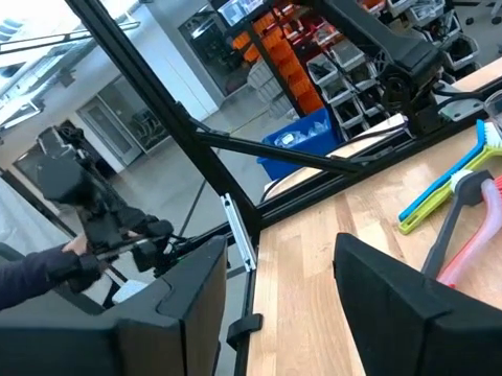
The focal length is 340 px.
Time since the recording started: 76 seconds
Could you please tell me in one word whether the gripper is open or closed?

Open

Robot, is the brushes @ (470, 198) under 0.3 m from your finger tips?

No.

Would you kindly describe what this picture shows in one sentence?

A tilted view past two dark gripper fingers shows a wooden tabletop with colourful brushes on the right, a black metal frame, and a workshop with storage bins and a person's arm in the background.

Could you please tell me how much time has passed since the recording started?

76 seconds

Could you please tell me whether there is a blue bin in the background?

Yes, there is.

